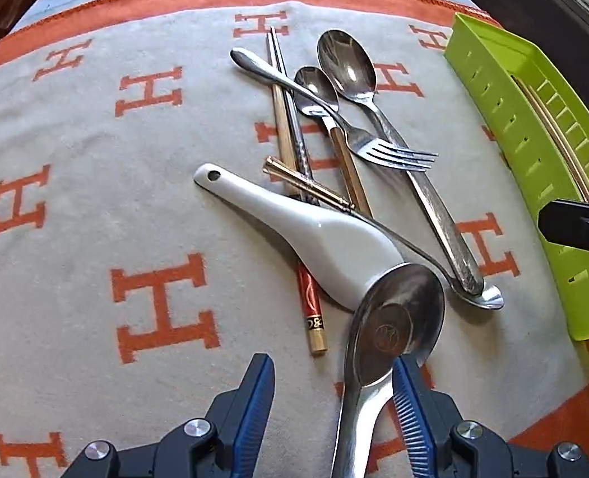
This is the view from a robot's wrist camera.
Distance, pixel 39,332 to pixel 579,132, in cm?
About 42.2 cm.
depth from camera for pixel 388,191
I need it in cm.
About 18.6 cm.
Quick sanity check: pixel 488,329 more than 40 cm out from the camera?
No.
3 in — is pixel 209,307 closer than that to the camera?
No.
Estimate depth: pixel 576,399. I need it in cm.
About 14.1 cm.
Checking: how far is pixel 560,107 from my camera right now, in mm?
About 246 mm.
